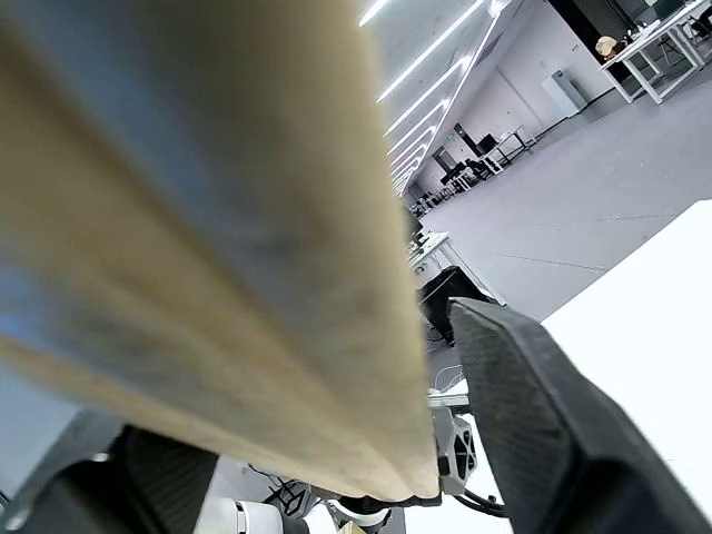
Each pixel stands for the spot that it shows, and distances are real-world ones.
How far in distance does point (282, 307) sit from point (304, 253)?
11 mm

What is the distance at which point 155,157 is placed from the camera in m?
0.052

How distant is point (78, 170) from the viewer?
0.047 meters

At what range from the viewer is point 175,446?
6.3 cm

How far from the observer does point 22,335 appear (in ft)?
0.151

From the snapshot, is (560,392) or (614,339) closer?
(560,392)

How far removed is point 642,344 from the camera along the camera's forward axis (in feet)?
1.451

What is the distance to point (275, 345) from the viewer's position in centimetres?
6.2

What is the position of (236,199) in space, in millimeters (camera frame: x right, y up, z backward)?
(-18, 13, -52)

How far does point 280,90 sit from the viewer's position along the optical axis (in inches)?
2.02

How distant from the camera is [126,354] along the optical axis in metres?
0.052

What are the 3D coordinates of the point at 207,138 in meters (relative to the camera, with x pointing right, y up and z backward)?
(-0.022, 0.022, -0.051)

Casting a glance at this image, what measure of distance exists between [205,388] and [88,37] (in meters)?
0.062

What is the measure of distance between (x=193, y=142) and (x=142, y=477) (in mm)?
52

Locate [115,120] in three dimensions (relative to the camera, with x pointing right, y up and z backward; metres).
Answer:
(-0.038, 0.027, -0.054)

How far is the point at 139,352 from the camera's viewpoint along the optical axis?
0.171 feet

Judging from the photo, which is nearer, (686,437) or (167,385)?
(167,385)

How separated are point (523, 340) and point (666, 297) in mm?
577

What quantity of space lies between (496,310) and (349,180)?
0.153ft

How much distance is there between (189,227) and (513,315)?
0.066 meters

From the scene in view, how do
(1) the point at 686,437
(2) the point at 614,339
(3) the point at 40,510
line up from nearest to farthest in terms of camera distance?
(3) the point at 40,510 < (1) the point at 686,437 < (2) the point at 614,339

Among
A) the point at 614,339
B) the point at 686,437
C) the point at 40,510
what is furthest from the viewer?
the point at 614,339

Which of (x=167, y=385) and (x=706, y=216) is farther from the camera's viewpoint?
(x=706, y=216)
